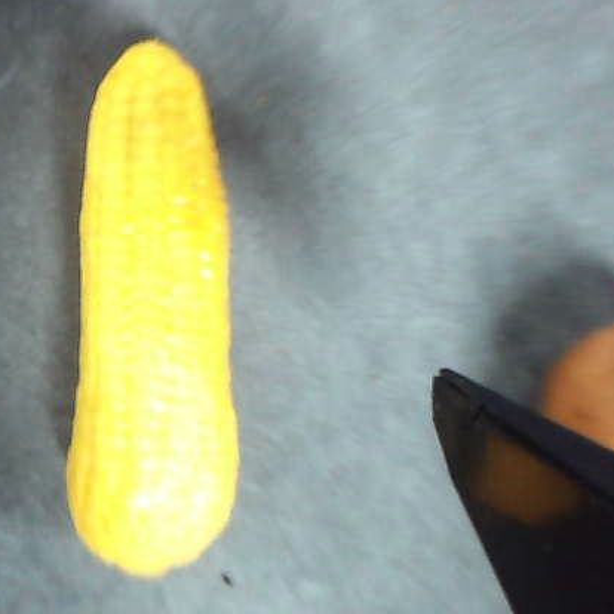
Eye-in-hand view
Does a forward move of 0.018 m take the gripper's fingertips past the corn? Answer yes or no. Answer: no
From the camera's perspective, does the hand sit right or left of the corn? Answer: right
